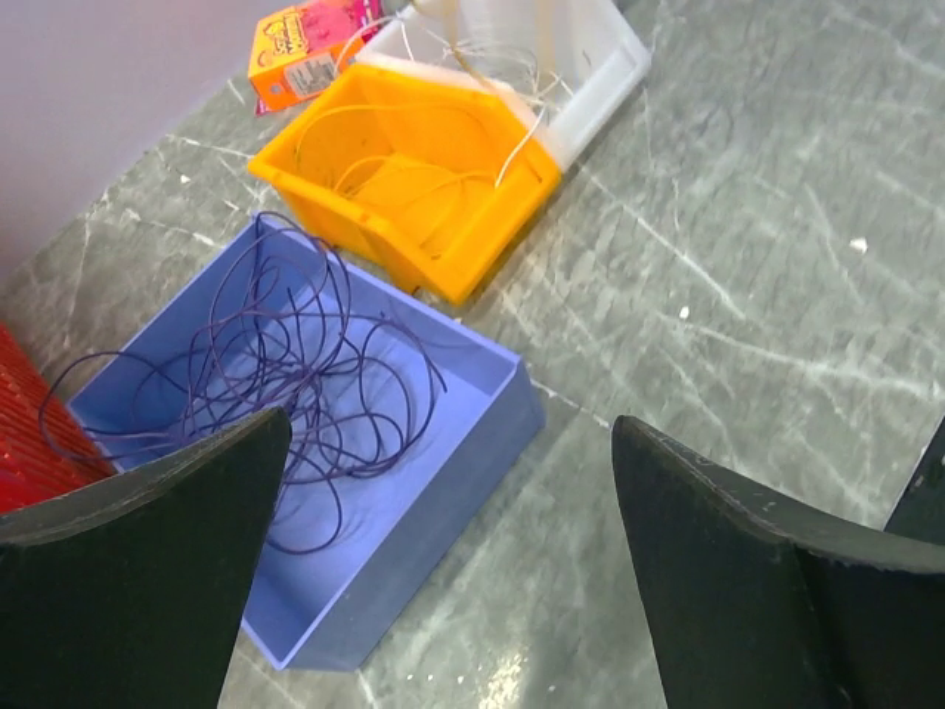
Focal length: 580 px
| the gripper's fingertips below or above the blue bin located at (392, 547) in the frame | above |
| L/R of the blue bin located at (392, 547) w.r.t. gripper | left |
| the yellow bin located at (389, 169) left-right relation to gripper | left |
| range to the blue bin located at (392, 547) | 25.7 cm |
